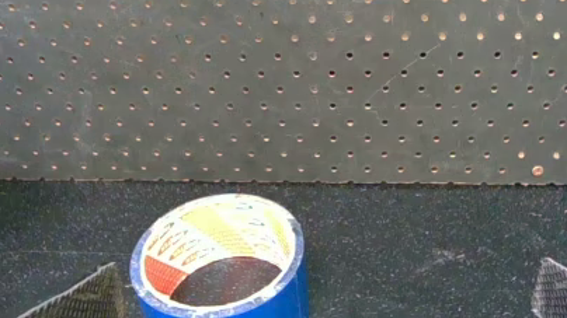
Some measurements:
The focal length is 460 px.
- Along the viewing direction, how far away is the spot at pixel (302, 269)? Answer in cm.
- I'd estimate 24 cm.
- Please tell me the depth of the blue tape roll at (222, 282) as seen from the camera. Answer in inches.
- About 12 in.
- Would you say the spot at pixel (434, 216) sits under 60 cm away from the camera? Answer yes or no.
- yes
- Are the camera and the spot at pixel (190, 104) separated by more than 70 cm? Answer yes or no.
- no
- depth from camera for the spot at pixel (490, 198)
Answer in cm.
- That's 34 cm.
